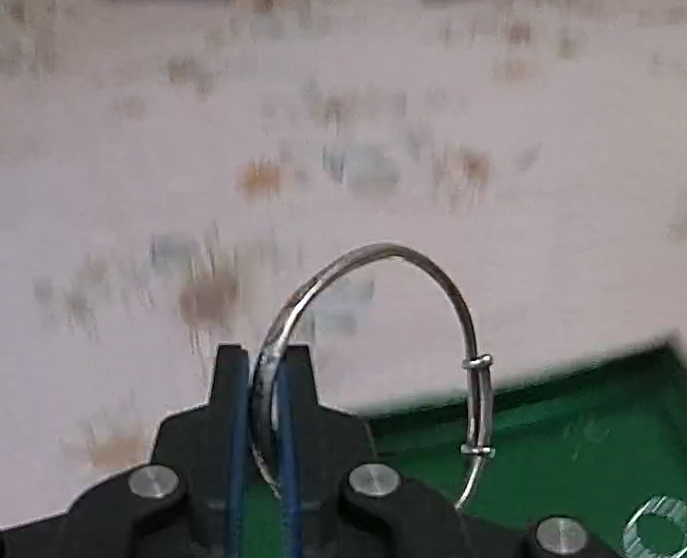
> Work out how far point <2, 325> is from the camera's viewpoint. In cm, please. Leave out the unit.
45.7
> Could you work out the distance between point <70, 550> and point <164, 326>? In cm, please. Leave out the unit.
40.0
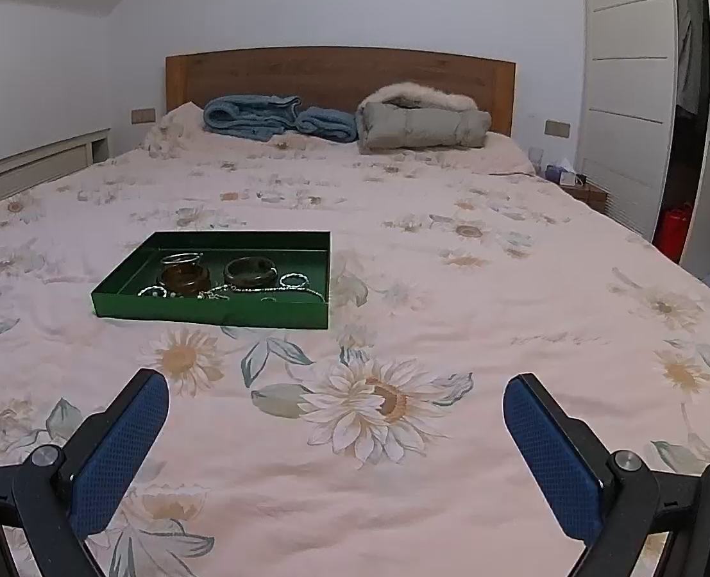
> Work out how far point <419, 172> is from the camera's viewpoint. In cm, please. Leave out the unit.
124.6
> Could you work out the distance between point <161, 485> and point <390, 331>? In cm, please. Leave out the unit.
28.7
